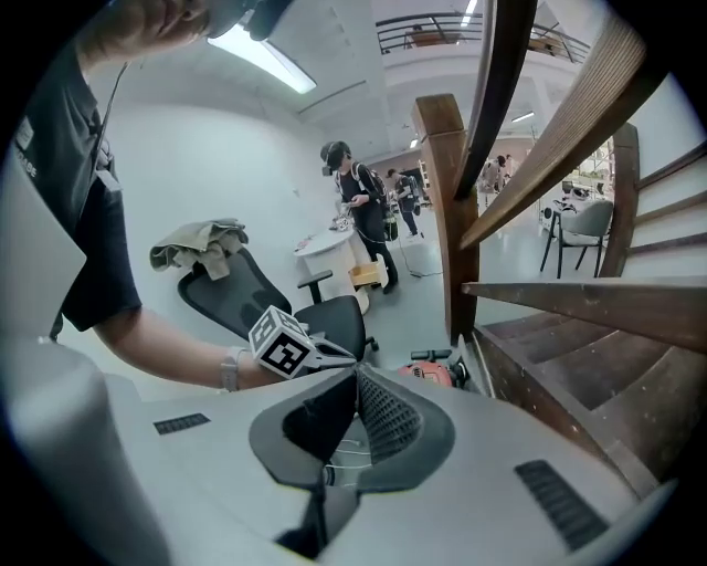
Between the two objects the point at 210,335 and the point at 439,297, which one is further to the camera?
the point at 439,297

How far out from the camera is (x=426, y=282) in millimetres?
1747

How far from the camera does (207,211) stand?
0.797 meters

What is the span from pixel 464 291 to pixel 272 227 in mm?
1503

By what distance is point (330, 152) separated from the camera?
1.100 meters

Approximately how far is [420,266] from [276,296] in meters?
1.749

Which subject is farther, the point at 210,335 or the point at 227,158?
the point at 227,158

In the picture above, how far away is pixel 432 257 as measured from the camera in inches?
86.03

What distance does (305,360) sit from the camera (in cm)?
23.3

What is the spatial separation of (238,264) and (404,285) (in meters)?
1.608

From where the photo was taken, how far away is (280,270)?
1356mm

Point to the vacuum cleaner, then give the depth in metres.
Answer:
(434,371), 0.511 metres

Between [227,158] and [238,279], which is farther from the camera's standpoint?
[227,158]

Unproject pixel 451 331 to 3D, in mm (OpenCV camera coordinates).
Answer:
(599, 310, 937)

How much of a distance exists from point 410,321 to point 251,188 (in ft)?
5.760

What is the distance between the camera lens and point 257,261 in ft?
3.790

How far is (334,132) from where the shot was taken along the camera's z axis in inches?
115.08

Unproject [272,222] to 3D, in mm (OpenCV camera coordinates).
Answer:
(-739, -524, 1346)
